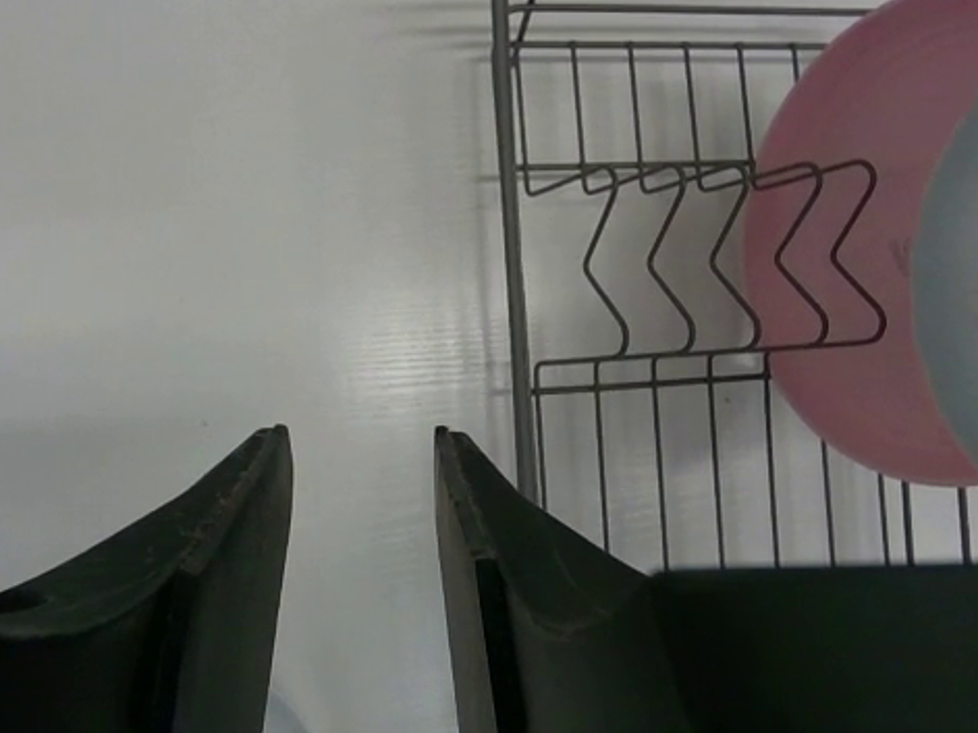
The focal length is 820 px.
On which side, left or right, of the fingers is the pink plate at (x=883, y=96)? Right.
On which side, left or right, of the fingers is the dish rack at (x=648, y=55)? Right.
Does the TCP fall short of the dish rack at (x=648, y=55) after 0.22 metres along its heading? Yes or no? Yes.
remaining gripper advance to the pink plate at (x=883, y=96)? About 0.220 metres.
